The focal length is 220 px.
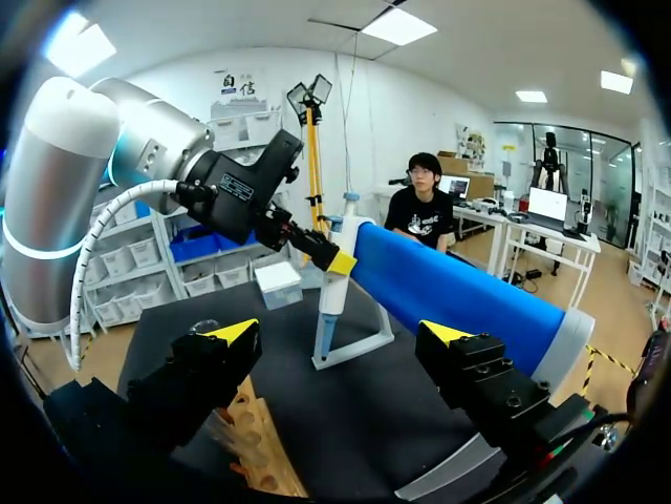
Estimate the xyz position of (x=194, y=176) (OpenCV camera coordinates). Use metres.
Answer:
(-0.123, -0.057, 0.152)

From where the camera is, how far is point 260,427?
0.571 feet

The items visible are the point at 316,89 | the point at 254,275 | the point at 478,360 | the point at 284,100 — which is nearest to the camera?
the point at 478,360

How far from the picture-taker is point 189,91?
1443 mm

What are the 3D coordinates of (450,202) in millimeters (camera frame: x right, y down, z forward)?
(730, -283, 1318)

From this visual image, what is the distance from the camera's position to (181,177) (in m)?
0.14

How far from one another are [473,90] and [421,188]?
3.76m

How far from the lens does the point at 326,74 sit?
2064mm

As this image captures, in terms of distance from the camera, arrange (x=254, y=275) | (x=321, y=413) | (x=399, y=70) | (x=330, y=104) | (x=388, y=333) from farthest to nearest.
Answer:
(x=399, y=70), (x=330, y=104), (x=254, y=275), (x=388, y=333), (x=321, y=413)

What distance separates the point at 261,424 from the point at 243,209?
9.32 inches

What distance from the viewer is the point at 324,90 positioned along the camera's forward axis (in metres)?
1.47

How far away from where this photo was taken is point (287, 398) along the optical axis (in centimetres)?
29.3

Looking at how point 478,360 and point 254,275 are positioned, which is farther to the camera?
point 254,275

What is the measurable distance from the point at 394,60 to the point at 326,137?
1626 millimetres

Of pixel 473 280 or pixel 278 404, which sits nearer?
pixel 473 280

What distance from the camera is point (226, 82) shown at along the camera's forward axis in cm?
160.9

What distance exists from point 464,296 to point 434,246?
137.4 centimetres

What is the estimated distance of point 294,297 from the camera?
1.834ft

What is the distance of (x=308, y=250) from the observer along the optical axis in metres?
0.21

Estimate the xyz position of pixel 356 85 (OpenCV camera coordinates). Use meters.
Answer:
(0.217, -2.021, 2.282)

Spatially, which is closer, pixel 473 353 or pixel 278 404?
pixel 473 353

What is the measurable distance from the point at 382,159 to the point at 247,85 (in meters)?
1.91

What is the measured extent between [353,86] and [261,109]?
1.21m
